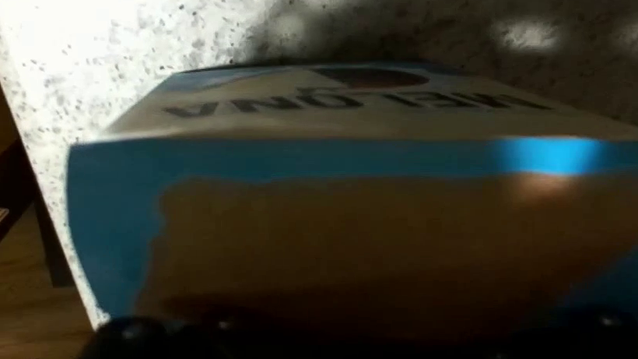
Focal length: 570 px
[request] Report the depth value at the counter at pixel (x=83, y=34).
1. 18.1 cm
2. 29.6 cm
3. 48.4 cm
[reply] 2
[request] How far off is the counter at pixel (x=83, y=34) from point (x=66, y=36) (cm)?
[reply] 0.9 cm
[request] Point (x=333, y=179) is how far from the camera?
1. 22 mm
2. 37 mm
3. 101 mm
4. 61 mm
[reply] 3
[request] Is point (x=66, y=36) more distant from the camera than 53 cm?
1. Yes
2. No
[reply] 2
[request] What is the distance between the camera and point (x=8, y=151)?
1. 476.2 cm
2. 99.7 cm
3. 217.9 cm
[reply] 2
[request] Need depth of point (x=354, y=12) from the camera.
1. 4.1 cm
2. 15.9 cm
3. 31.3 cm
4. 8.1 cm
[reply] 3
